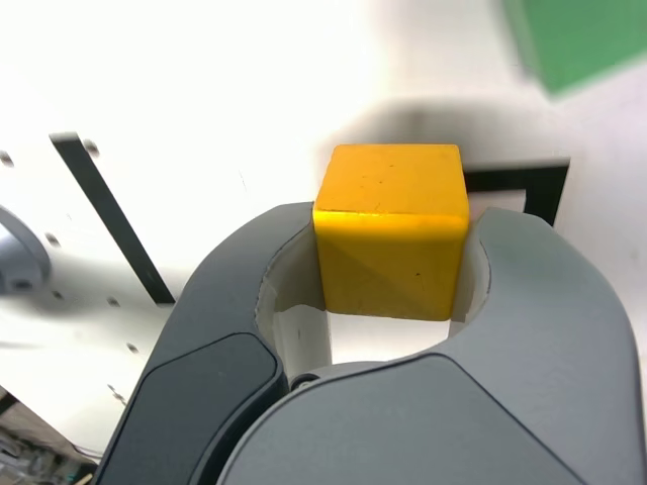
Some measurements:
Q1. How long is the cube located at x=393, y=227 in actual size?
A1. roughly 2 in

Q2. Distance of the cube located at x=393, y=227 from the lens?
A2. roughly 4 in

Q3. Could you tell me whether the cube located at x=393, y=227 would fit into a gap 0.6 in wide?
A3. nope

